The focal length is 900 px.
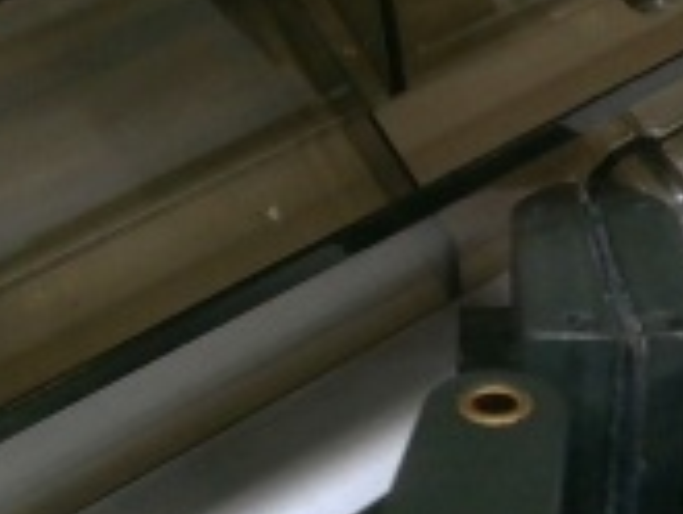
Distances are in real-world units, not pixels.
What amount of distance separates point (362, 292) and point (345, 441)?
0.028m

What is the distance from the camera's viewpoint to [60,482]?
0.305 ft

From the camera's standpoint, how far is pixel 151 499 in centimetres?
10.1

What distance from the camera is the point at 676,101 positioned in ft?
0.315

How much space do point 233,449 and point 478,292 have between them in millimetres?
34

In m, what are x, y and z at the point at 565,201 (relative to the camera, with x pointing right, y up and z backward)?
(0.024, 0.006, -0.093)

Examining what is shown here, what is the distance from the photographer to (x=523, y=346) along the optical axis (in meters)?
0.074

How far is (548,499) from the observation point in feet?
0.189

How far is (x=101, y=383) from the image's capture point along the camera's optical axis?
8.4 centimetres

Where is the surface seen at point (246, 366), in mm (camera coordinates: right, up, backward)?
(-9, -11, -93)

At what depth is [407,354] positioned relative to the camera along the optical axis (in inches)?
4.03

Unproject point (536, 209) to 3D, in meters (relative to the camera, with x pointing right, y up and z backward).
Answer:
(0.020, 0.005, -0.092)

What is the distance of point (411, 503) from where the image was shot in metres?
0.059

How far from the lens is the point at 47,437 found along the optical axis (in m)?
0.086
